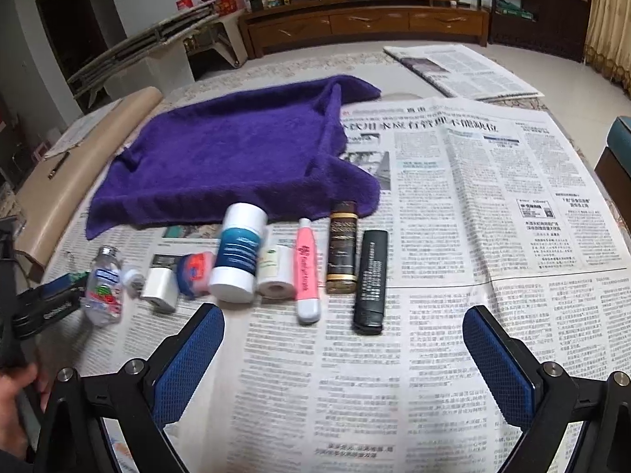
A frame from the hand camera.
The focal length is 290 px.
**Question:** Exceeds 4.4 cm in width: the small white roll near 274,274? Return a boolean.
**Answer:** false

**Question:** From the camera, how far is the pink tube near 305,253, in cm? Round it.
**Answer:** approx. 22 cm

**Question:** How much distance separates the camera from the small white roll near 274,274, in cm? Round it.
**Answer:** approx. 19 cm

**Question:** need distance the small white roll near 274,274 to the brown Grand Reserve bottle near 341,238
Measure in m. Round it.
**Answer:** approx. 0.06 m

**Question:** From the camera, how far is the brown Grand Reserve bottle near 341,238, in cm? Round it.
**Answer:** approx. 22 cm

